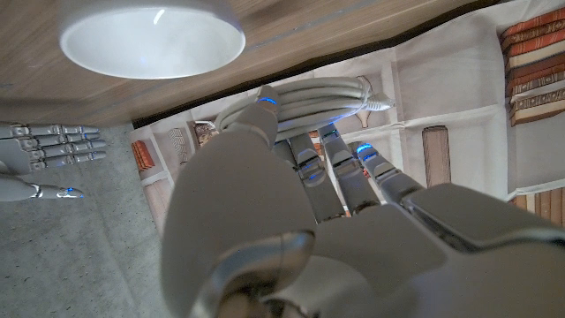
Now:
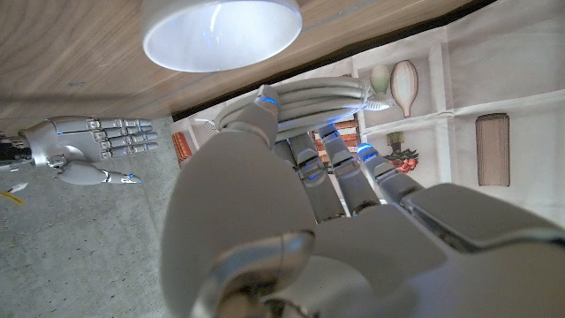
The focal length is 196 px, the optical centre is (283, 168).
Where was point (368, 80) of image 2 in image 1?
hidden
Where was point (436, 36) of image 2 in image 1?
[387, 56]
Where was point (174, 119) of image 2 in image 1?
[134, 127]
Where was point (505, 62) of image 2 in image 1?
[442, 81]
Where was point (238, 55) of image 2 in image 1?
[186, 62]
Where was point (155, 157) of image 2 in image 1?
[112, 167]
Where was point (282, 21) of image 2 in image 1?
[226, 31]
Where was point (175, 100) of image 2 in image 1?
[134, 106]
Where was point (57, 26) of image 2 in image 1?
out of view
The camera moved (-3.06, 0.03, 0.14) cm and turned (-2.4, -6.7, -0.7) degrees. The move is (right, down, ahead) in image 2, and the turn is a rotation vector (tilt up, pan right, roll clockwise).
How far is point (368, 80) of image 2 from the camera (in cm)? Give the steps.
In image 1: hidden, so can't triangulate
Estimated depth ≈ 50.7 cm
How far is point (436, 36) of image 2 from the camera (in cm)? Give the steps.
In image 1: (387, 56)
Lens distortion: small, but non-square pixels can throw off triangulation
Estimated depth ≈ 44.9 cm
